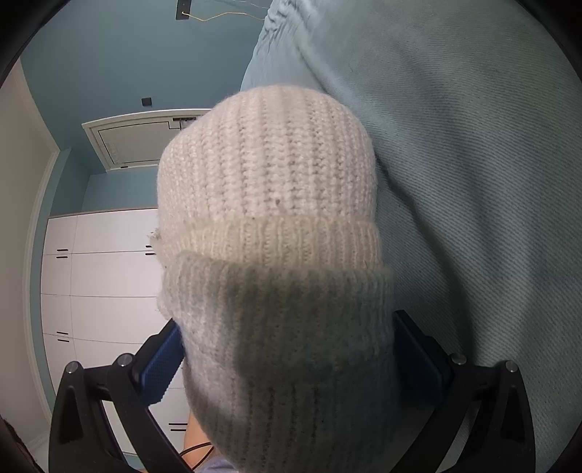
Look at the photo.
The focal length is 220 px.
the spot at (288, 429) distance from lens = 75 mm
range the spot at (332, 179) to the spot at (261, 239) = 39 mm
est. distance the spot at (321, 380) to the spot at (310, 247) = 53 mm
